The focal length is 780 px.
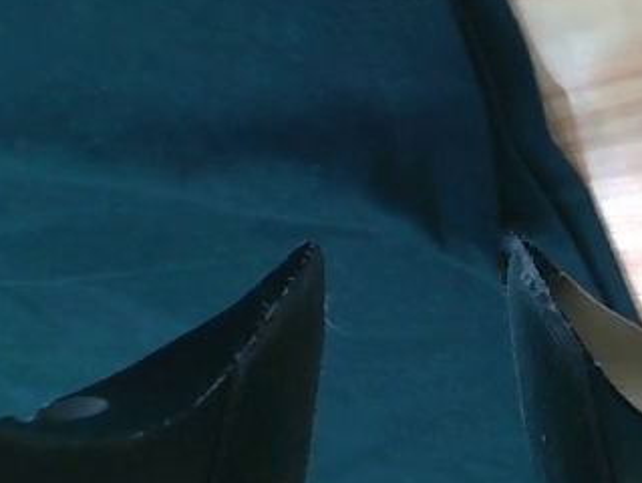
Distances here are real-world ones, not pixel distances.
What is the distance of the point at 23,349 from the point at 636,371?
0.269 m

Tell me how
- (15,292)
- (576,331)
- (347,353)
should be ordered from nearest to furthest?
(576,331), (347,353), (15,292)

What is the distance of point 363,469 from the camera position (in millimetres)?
270

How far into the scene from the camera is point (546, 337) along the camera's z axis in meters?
0.104

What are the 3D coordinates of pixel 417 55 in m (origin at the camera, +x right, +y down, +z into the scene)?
(0.019, -0.037, 0.152)

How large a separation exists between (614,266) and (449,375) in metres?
0.065

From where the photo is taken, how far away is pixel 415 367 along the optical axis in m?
0.222

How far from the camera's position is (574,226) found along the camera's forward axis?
16.4 centimetres

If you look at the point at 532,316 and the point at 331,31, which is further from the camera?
the point at 331,31

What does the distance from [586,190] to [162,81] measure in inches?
3.92

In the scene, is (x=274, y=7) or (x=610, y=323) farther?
(x=274, y=7)

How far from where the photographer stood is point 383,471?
26.6 cm

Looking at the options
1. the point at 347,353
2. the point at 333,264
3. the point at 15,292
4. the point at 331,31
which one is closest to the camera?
the point at 331,31

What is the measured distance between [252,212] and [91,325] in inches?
3.99

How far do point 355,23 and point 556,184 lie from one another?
53mm

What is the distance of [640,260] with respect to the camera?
0.165 m

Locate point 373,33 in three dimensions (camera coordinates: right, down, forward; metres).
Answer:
(0.010, -0.042, 0.153)

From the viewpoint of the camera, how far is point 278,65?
16.8cm

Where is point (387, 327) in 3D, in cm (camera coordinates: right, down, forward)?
(1.8, 2.3, 21.4)

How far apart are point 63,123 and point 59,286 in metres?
0.076

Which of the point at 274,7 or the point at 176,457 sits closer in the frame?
the point at 176,457

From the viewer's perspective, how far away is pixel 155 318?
0.259m

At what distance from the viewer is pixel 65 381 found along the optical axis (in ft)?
1.025
